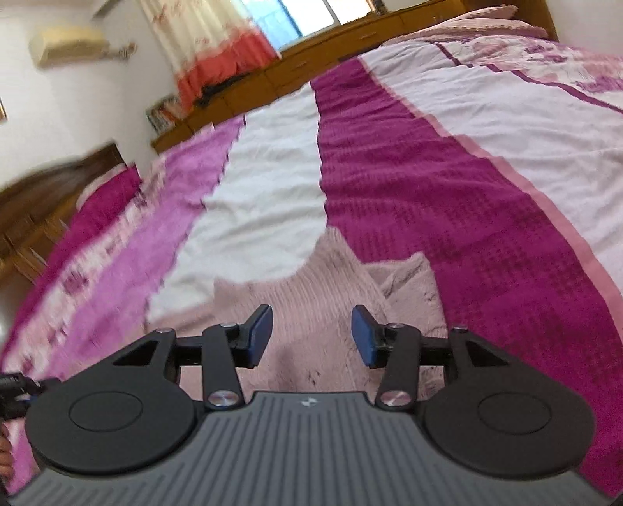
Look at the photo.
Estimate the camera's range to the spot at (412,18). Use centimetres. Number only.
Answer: 166.8
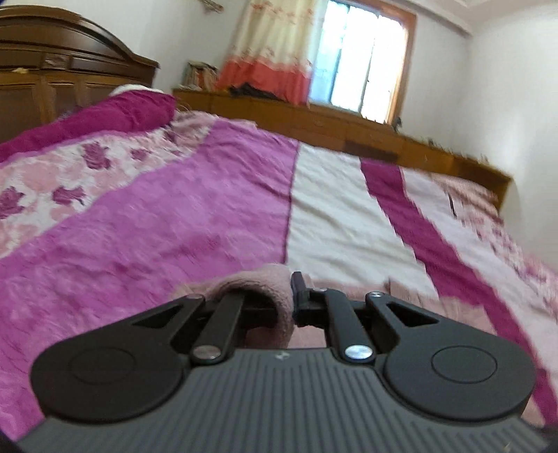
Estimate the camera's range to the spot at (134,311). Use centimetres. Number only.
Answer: 24.8
